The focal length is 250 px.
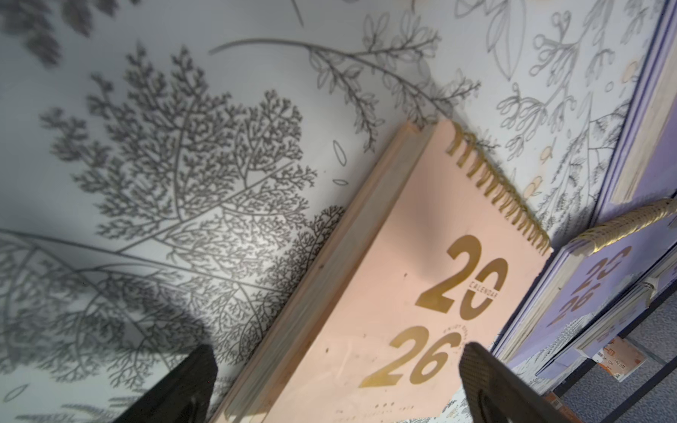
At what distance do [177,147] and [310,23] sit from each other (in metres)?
0.044

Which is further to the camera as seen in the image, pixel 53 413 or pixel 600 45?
pixel 600 45

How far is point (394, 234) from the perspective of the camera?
87 millimetres

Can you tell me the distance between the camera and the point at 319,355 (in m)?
0.093

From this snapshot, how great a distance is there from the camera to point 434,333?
13.2cm

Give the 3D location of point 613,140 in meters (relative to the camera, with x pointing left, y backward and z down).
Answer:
(-0.169, -0.158, -0.041)

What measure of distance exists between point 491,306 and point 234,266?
0.147 meters

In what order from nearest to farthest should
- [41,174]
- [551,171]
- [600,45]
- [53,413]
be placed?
[41,174] < [53,413] < [600,45] < [551,171]

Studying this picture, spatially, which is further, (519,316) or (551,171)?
(519,316)

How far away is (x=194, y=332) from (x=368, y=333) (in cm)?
6.6

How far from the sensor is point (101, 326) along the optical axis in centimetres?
7.7

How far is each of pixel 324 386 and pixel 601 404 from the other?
3.085 ft

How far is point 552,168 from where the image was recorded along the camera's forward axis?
143 millimetres

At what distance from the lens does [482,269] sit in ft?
0.423

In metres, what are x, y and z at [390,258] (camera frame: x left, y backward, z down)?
(-0.019, -0.091, 0.016)

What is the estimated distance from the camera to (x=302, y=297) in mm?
98

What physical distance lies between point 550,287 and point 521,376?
11.54 inches

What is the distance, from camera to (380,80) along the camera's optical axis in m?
0.077

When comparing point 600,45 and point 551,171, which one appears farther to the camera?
point 551,171

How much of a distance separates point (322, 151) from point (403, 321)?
79 millimetres

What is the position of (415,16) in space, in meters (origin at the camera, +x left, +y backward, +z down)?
(-0.022, -0.072, -0.052)

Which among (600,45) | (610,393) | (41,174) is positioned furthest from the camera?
(610,393)

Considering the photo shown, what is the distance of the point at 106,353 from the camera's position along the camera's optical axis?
82mm
